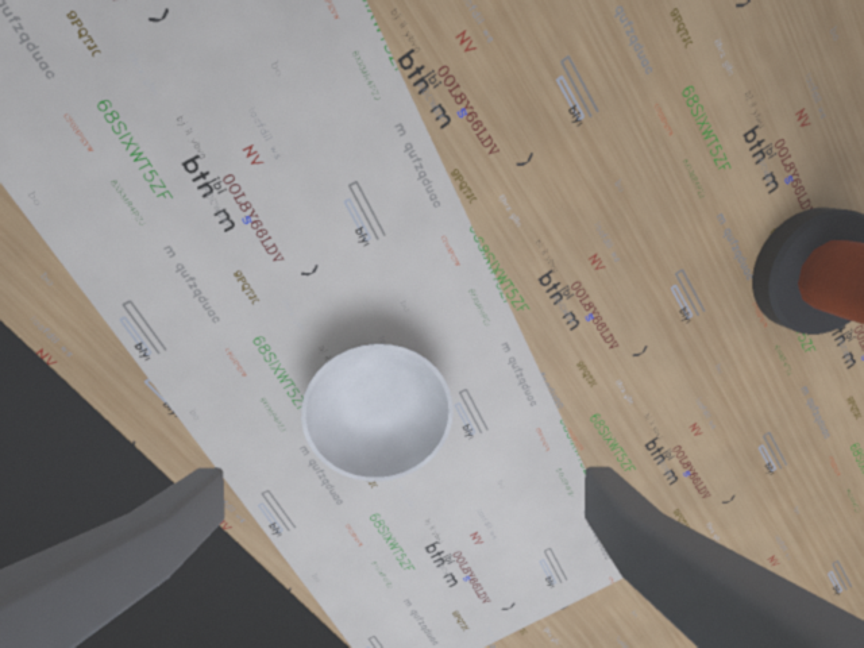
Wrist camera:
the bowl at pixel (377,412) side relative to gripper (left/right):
left
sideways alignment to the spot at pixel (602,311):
right by 0.13 m
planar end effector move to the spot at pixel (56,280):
left by 0.23 m, then up by 0.06 m
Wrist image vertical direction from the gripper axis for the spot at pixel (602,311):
up
